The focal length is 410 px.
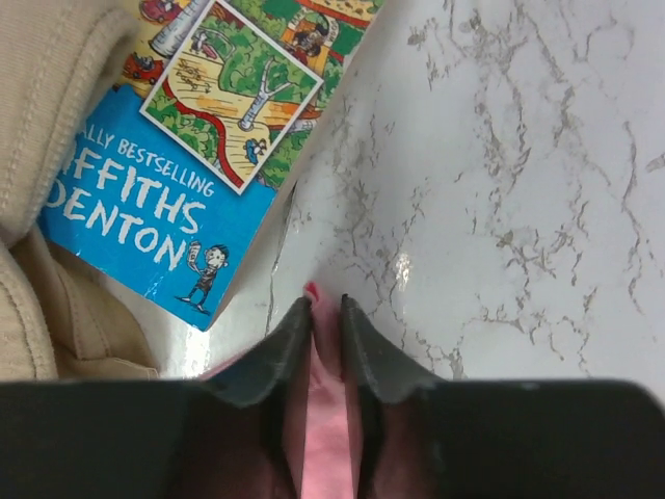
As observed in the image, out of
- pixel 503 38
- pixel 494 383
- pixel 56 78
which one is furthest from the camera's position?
pixel 503 38

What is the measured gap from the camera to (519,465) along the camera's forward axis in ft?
0.10

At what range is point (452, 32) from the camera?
0.424ft

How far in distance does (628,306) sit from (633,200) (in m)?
0.04

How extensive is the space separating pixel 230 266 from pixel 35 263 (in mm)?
58

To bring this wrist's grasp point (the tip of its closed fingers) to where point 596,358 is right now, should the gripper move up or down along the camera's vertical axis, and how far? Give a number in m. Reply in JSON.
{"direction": "down", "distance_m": 0.021}

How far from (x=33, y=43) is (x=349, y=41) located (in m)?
0.07

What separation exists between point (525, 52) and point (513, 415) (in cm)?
13.4

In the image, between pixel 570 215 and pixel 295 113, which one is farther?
pixel 570 215

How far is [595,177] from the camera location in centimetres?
13.9

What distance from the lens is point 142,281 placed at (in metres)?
0.12

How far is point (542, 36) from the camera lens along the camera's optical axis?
129 mm

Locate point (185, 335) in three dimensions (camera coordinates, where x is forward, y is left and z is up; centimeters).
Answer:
(15.7, 5.6, -3.3)

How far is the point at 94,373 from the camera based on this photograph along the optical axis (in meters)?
0.14

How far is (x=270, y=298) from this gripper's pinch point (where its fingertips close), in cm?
2.1

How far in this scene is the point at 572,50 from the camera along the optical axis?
0.13 metres

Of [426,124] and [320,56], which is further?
[426,124]

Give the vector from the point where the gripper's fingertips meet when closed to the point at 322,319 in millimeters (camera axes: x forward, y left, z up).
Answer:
(2, 1, -5)

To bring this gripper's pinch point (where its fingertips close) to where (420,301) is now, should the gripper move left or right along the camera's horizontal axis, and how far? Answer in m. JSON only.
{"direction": "right", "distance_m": 0.035}

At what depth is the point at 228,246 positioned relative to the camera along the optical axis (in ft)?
0.38

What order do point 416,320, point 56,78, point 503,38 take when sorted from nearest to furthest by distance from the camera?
point 56,78, point 503,38, point 416,320

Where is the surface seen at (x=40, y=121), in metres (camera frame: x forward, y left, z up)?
(0.098, 0.071, 0.031)

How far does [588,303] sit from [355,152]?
103 mm

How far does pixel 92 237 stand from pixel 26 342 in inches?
1.35

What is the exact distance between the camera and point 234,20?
0.349 ft

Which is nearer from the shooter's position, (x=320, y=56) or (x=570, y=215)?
(x=320, y=56)

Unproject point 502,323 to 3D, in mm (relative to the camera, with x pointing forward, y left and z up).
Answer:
(152, -65, -28)
